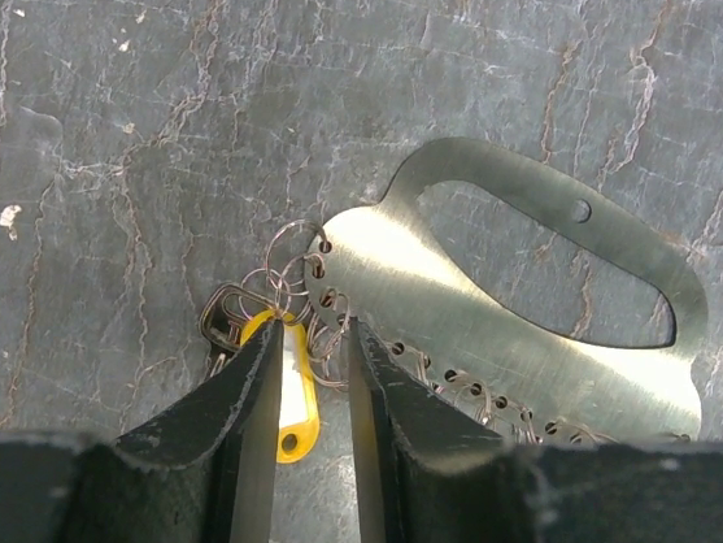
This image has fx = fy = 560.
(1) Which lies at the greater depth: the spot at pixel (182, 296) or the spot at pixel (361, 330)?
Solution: The spot at pixel (182, 296).
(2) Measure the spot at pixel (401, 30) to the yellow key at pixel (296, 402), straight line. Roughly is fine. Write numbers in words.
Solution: One hundred twenty-six millimetres.
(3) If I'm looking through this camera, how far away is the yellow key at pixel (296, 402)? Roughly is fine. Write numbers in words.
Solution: One hundred seventy-nine millimetres.
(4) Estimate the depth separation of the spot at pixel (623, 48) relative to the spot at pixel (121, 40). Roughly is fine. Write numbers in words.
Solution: Twenty-eight millimetres.
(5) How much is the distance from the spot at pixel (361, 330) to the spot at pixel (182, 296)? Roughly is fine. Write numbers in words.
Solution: Sixty-nine millimetres.
